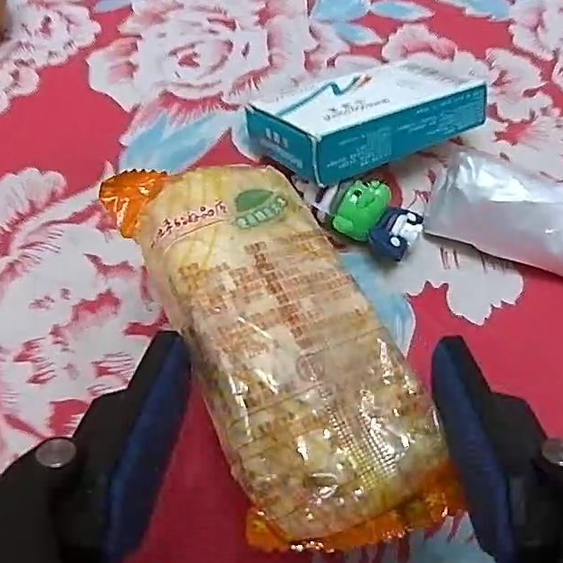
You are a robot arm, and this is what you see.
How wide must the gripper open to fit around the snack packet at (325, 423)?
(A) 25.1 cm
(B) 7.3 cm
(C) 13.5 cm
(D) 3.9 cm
(D)
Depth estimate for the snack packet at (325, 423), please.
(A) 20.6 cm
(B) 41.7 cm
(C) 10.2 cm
(C)
